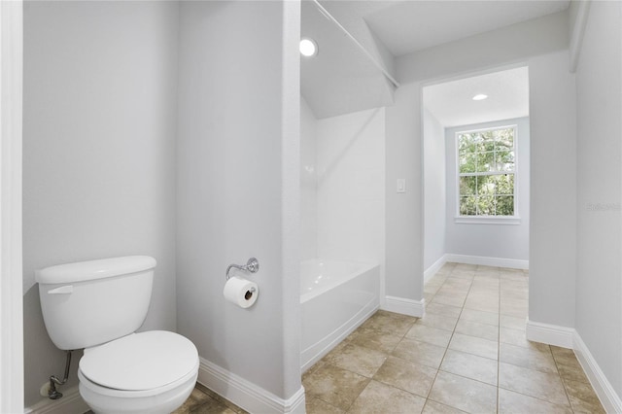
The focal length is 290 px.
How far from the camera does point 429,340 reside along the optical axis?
2.18 m

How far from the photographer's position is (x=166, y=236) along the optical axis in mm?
1768

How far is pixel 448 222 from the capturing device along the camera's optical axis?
16.6 ft

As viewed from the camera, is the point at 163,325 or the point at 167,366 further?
the point at 163,325

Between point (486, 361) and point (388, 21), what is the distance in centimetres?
252

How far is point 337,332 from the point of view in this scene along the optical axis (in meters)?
2.13

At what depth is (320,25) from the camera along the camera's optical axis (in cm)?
227

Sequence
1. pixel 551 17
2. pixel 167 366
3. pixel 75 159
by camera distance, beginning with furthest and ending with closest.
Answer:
pixel 551 17 > pixel 75 159 > pixel 167 366

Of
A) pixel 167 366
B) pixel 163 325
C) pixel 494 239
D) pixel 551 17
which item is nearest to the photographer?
pixel 167 366

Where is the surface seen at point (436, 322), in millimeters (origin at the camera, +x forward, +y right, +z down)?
(2514, 1074, 982)

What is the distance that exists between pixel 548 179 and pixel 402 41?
157 cm

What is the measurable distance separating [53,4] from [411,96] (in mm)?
2449

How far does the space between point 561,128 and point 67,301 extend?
119 inches

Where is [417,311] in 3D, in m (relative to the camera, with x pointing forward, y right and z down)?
(2.62, 0.95, 0.93)

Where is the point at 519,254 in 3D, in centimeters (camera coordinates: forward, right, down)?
(447, 316, 71)

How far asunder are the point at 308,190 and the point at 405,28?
5.35ft

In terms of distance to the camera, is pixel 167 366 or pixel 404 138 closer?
pixel 167 366

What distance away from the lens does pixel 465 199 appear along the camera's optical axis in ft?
16.4

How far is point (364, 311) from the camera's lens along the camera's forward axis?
2521 millimetres

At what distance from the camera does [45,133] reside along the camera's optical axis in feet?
4.29

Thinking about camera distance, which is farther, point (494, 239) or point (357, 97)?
point (494, 239)

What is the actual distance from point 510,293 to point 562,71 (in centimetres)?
231

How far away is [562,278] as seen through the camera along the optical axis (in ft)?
6.76
